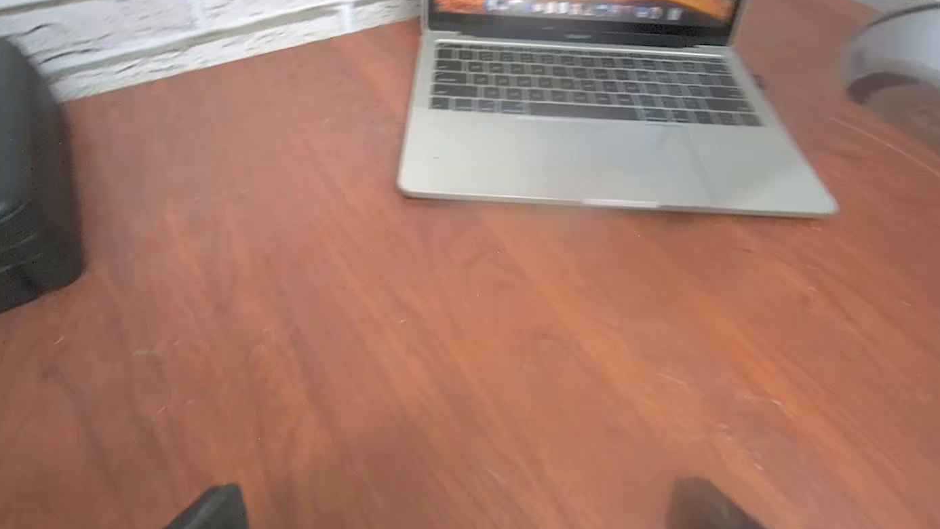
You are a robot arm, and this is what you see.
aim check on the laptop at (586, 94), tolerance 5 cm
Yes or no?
no
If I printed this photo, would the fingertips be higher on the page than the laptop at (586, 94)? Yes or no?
no
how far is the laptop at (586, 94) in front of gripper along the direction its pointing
~33.8 cm
